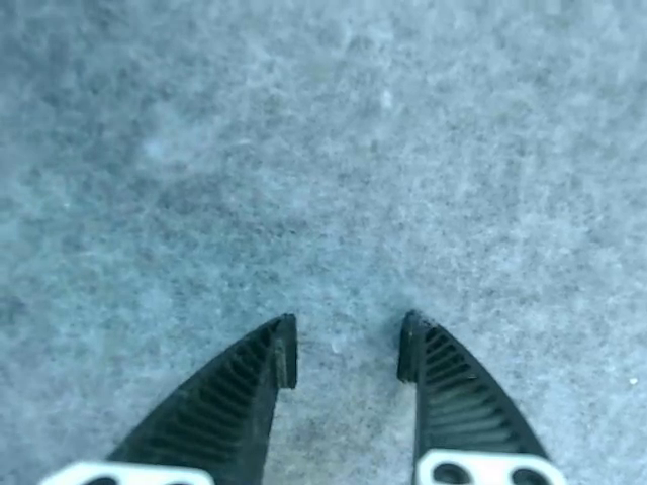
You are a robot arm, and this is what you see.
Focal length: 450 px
- How far is the surface at (530,254) from where the picture was taken?
A. 0.07m
B. 0.04m
C. 0.12m
D. 0.02m
- C
- Next, the distance between the surface at (343,103) and the surface at (259,153).
A. 0.01m
B. 0.02m
- B
- Give me the depth of the surface at (259,153).
A. 0.23m
B. 0.05m
C. 0.02m
D. 0.11m
- D
- Can you tell if the surface at (343,103) is more than 0.07m away from the camera?
A. No
B. Yes
- B
- Which is the closer of the two, the surface at (462,417) or the surface at (38,458)?
A. the surface at (38,458)
B. the surface at (462,417)
- B
- Where along the depth axis is the surface at (604,319), counting from the camera?
A. 0.35m
B. 0.12m
C. 0.07m
D. 0.21m
- B
- Estimate the camera's range to the surface at (23,123).
A. 0.11m
B. 0.02m
C. 0.05m
D. 0.22m
- A
